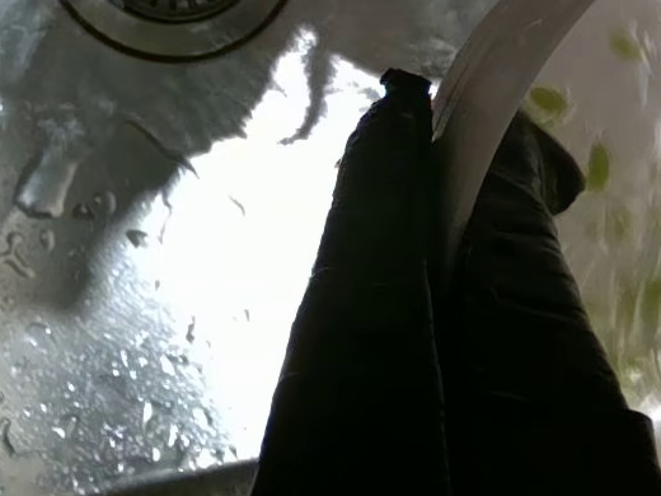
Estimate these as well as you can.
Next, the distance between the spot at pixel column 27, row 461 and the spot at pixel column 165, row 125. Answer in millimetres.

Around 184 mm.

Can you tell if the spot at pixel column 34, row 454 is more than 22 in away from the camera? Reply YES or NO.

NO

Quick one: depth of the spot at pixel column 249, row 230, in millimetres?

The camera is 405 mm from the spot at pixel column 249, row 230.

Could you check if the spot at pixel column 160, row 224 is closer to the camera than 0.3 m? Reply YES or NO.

NO

